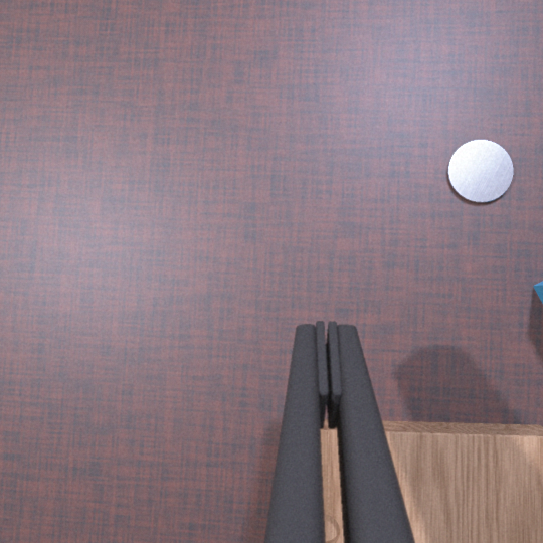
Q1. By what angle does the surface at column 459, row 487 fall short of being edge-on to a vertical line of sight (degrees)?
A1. 90

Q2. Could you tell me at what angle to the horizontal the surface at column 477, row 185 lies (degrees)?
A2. 0

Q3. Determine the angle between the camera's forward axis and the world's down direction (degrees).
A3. 8

